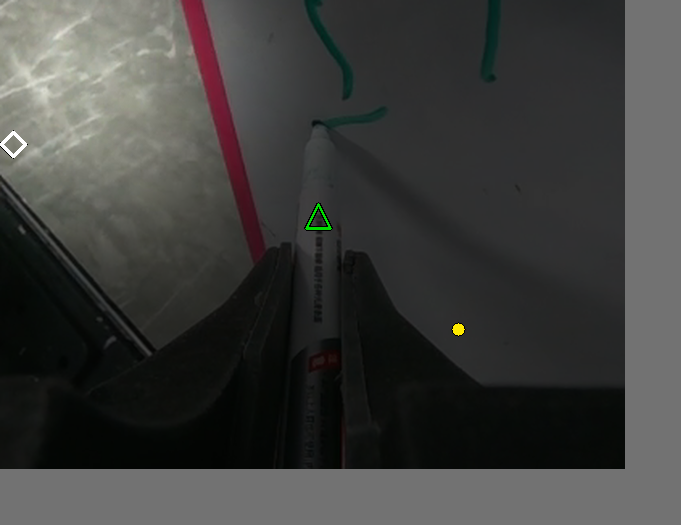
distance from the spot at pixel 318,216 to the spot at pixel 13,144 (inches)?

12.6

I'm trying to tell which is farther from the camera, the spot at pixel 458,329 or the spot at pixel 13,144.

spot at pixel 13,144

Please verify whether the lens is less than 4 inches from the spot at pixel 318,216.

nope

